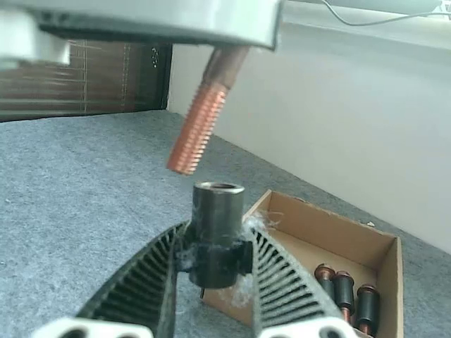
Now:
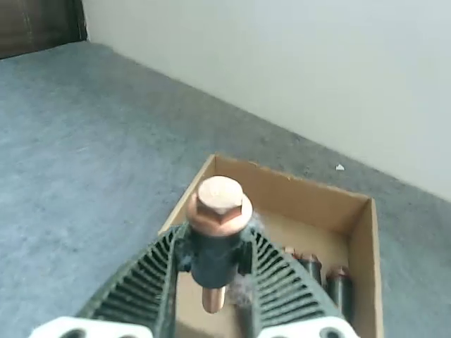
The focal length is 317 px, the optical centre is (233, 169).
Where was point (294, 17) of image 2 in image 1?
[337, 104]
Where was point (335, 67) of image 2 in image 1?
[368, 143]
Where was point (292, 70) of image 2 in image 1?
[332, 143]
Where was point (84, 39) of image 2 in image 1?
[164, 109]
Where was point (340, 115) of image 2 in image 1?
[371, 181]
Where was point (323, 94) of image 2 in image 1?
[357, 163]
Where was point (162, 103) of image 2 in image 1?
[223, 159]
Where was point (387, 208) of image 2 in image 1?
[411, 258]
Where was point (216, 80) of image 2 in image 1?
[268, 147]
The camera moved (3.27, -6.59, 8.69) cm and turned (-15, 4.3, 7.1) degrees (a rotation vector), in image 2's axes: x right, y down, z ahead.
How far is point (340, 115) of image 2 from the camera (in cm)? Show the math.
In image 1: (371, 181)
Lens distortion: small
Without the rotation = (371, 181) rotated by (15, -4.3, -7.1) degrees = (343, 82)
Parallax in y = 82 − 115 = -33 px
Pixels from centre = 82 − 169 = -87 px
Depth = (focal length × move down − pixels from centre × move ahead) / parallax = (317 × (-6.59) − (-87) × 8.69) / (-33) = (-2089.03 − (-756.03)) / (-33) = -1333 / (-33) = 40.4 cm
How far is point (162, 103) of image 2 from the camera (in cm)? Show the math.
In image 1: (223, 159)
Lens distortion: small
Without the rotation = (223, 159) rotated by (15, -4.3, -7.1) degrees = (191, 76)
Parallax in x = 191 − 162 = 29 px
Pixels from centre = 191 − 233 = -42 px
Depth = (focal length × move right − pixels from centre × move ahead) / parallax = (317 × 3.27 − (-42) × 8.69) / 29 = (1036.59 − (-364.98)) / 29 = 1401.57 / 29 = 48.3 cm
